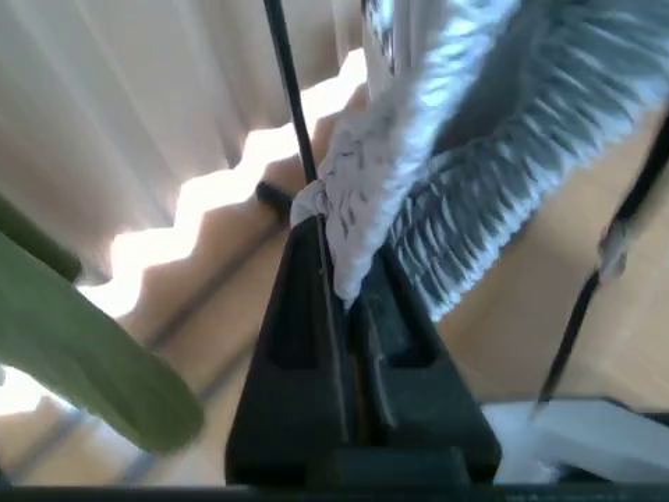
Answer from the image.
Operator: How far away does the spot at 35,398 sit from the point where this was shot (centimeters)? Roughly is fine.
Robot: 84 cm
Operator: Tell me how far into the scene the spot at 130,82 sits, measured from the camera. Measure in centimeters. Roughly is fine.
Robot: 72 cm
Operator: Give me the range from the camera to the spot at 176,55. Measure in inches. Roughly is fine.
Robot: 29 in
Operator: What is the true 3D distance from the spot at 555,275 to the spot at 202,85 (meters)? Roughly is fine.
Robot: 0.75 m
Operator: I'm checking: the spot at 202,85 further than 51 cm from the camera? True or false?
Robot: true
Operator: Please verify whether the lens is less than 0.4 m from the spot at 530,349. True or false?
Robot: false
